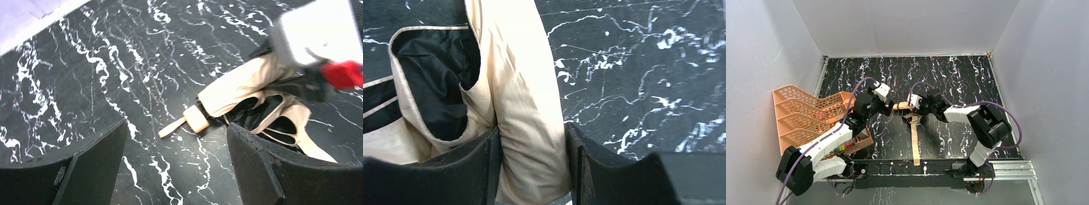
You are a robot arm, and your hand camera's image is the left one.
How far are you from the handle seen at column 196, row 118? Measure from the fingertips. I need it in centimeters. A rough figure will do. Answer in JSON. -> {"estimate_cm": 15}
